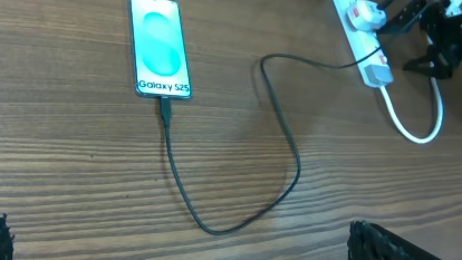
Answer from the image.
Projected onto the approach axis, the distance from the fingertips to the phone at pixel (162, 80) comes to 13.0 inches.
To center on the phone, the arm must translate left.
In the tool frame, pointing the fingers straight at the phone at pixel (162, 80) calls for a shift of 1.1 inches to the left and 3.3 inches down.
